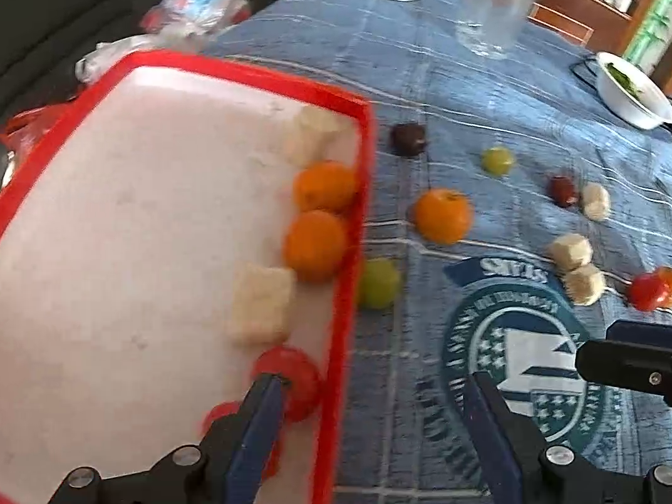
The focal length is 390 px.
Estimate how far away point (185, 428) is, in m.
0.143
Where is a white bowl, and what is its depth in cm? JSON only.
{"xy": [647, 111], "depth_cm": 39.1}
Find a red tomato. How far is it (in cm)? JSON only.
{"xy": [282, 360], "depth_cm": 14.8}
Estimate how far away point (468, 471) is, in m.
0.168
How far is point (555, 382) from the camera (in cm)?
20.7
